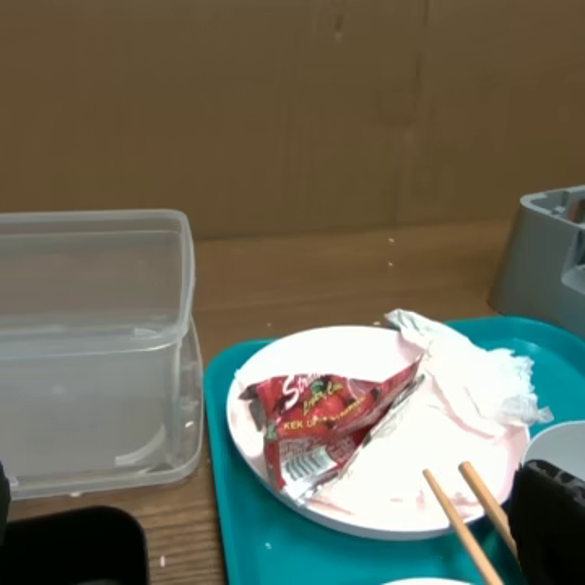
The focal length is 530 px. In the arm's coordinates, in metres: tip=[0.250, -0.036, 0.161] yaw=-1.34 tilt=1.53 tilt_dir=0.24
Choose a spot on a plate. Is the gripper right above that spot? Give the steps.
Plate: pixel (390, 473)
Where the gripper would land: below the picture
Gap right in the picture: about 0.081 m
Gap up in the picture: about 0.157 m
Picture right, in the arm's axes = (cos(yaw), sin(yaw)) = (cos(-1.34), sin(-1.34)) = (0.229, -0.973)
Picture up, in the arm's axes = (-sin(yaw), cos(yaw)) = (0.973, 0.229)
Move = gap right * picture right + gap up * picture up = 0.081 * (0.229, -0.973) + 0.157 * (0.973, 0.229) = (0.171, -0.043) m
New position = tip + move = (0.250, -0.036) + (0.171, -0.043) = (0.421, -0.079) m
Length of the move = sqrt(0.171^2 + (-0.043)^2) = 0.176 m
Lined up (within 0.02 m)? 0.176 >= 0.02, so no
